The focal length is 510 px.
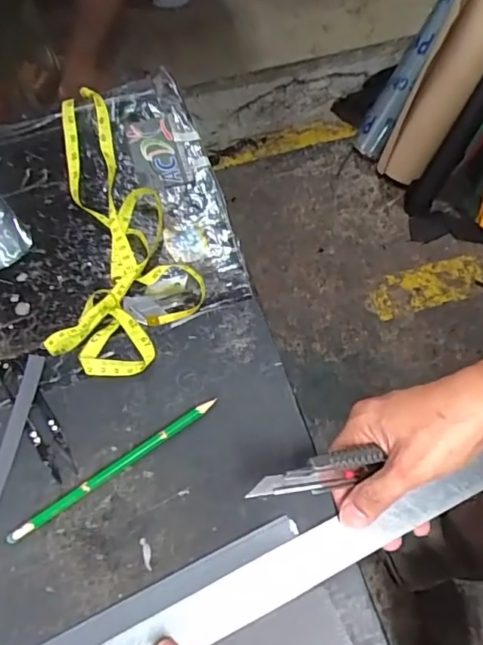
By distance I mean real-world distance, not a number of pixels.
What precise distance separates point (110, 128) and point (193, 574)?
44.1 cm

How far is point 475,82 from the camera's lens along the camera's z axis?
140.3 centimetres

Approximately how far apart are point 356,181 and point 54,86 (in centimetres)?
93.8

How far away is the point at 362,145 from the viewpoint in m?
1.65

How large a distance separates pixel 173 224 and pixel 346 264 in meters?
1.09

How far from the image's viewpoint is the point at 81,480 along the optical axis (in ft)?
1.20

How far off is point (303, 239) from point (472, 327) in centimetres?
54.4

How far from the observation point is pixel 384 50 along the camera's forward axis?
5.143 feet

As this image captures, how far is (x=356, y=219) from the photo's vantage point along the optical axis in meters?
1.58

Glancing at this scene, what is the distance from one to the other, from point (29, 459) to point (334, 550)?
0.22m

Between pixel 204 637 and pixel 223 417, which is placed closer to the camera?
pixel 204 637

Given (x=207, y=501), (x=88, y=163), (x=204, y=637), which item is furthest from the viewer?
(x=88, y=163)

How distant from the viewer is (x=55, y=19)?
138.6cm

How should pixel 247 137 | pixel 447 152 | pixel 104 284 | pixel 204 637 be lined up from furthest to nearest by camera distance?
pixel 247 137, pixel 447 152, pixel 104 284, pixel 204 637

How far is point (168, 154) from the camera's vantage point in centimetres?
52.9

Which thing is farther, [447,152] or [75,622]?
[447,152]

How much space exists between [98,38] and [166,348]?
1.42 m

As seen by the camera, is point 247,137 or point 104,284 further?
point 247,137

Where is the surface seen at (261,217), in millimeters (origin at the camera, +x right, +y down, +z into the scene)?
(63, -332, 1618)

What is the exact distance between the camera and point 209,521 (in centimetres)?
35.2

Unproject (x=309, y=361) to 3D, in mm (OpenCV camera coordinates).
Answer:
(180, 105, 1363)

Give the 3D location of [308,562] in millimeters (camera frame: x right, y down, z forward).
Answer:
(44, 159, 340)

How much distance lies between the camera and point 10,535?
0.35m
